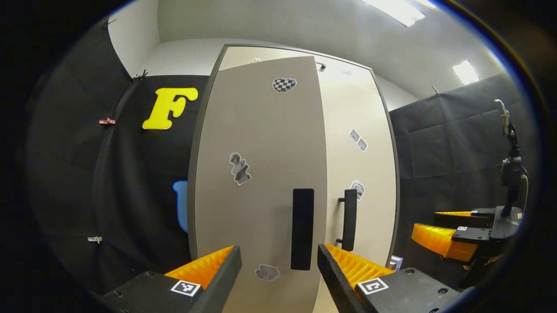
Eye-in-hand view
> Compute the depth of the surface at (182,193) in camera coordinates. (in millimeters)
approximately 724 millimeters
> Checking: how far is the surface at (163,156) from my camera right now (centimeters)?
approximately 73.3 centimeters
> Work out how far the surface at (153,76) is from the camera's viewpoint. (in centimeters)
approximately 80.0 centimeters
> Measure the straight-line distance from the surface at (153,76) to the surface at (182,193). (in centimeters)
approximately 92.4 centimeters
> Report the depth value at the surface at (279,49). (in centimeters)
approximately 46.8 centimeters
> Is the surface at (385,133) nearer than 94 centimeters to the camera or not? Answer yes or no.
yes
